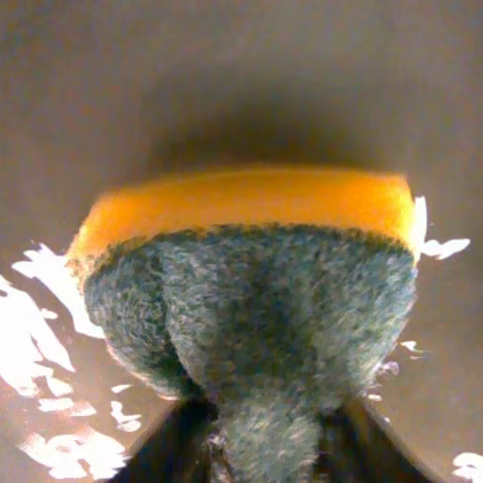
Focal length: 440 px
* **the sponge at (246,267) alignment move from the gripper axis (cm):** left 0, up 4
